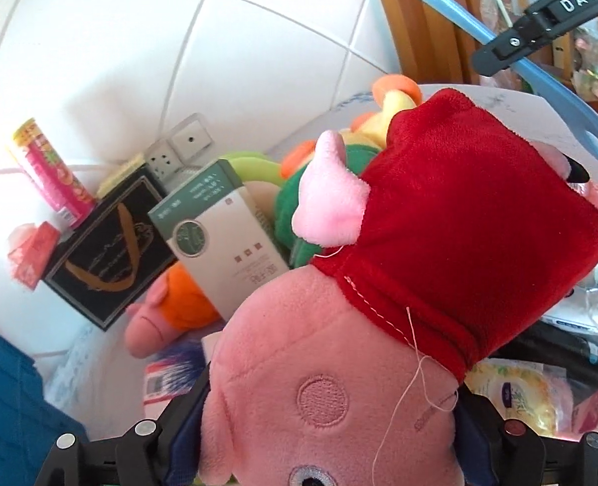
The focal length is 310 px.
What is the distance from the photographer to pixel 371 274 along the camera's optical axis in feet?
0.27

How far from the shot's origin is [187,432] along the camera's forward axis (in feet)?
0.23

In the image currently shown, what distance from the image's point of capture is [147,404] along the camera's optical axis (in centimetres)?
28.1

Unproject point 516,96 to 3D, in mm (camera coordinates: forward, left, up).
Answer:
(528, -488, 366)

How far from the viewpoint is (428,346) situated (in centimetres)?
7.5

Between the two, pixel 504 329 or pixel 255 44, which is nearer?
pixel 504 329

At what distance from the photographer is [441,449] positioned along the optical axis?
0.219ft

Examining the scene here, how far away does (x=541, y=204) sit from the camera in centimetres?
6.8

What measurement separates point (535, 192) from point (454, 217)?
2.8 centimetres

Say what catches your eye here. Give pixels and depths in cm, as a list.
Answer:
- black gift box (108, 260): 46.4 cm
- pig plush (337, 439): 6.9 cm

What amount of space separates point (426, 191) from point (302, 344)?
55mm

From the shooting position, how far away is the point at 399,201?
0.274ft

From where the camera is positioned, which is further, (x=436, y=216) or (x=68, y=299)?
(x=68, y=299)

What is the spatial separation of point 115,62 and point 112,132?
14.8 centimetres

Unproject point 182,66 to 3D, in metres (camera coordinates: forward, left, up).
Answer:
(0.532, 0.249, 0.372)

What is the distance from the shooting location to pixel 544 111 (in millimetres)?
453

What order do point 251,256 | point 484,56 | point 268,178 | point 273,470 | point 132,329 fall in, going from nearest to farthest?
1. point 273,470
2. point 484,56
3. point 251,256
4. point 268,178
5. point 132,329

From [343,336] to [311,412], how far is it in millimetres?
23
